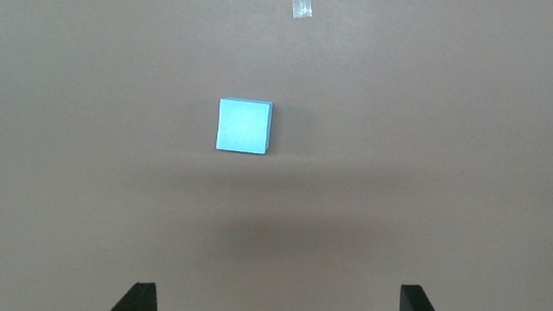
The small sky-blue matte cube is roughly 6.2 cm across.
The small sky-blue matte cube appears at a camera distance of 50.0 cm.
